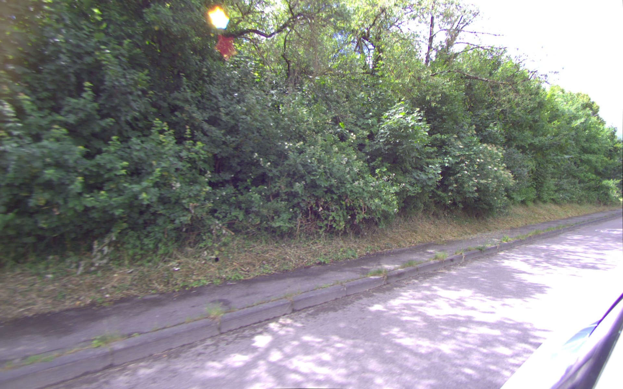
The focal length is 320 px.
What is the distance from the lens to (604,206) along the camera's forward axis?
27090mm

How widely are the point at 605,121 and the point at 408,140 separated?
32088 mm

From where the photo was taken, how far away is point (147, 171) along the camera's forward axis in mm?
4527

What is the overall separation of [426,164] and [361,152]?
6.88 feet

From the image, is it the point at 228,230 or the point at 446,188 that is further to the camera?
the point at 446,188

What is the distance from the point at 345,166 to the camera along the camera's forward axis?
788 cm

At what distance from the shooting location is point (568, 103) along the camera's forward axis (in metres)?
25.6

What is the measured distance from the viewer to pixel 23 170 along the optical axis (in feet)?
11.1

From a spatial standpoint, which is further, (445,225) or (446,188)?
(446,188)

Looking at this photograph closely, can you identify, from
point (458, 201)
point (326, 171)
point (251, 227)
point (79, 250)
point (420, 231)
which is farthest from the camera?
point (458, 201)

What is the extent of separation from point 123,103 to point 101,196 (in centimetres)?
154

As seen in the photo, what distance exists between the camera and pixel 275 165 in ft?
21.5

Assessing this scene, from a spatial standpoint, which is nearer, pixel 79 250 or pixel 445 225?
pixel 79 250

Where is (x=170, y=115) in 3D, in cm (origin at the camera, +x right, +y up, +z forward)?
(-243, 129, 572)

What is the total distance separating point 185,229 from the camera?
5.63 meters

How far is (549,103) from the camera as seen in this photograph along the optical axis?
19.6 meters

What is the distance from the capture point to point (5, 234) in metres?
3.72

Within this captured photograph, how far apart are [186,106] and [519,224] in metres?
14.2

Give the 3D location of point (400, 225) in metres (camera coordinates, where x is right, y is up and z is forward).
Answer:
(2.70, -0.96, 9.35)

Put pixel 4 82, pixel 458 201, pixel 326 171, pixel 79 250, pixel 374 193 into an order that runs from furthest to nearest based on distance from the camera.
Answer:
pixel 458 201 > pixel 374 193 > pixel 326 171 > pixel 79 250 > pixel 4 82

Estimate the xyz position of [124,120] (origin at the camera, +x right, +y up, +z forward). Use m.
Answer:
(-2.53, 0.93, 4.45)

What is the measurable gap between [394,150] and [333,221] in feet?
9.13

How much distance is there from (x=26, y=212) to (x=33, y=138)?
978 mm
